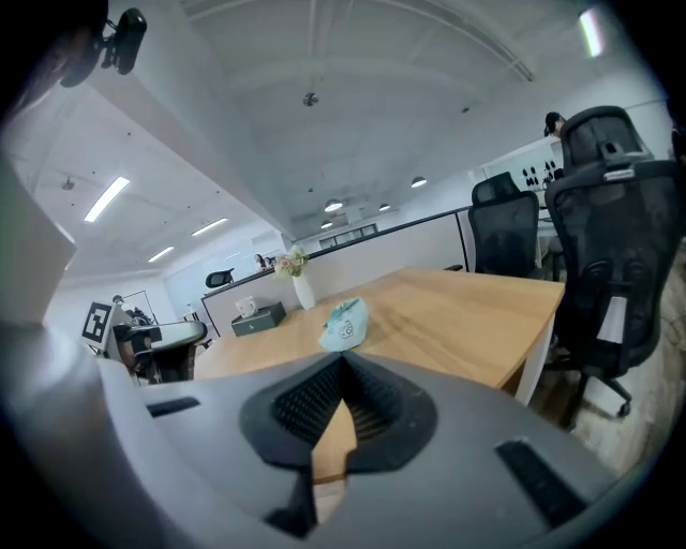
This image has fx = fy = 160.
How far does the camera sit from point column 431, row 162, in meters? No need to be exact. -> 4.12 m
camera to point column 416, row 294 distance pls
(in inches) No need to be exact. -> 21 in
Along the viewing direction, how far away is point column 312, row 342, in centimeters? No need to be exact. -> 45 cm
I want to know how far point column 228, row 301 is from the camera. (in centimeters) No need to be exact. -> 79 cm
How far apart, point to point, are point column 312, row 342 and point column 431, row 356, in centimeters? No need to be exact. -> 33 cm
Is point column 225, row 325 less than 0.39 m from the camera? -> nope
